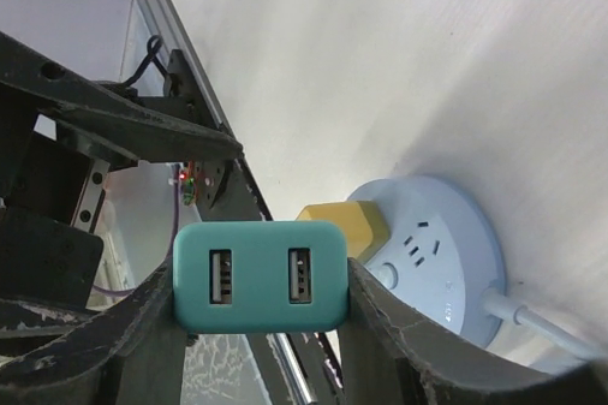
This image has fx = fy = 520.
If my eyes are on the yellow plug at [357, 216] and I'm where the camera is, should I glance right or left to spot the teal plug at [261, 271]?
Left.
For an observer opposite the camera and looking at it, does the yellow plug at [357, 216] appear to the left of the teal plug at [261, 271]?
Yes.
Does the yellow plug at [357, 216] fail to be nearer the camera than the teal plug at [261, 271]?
Yes.
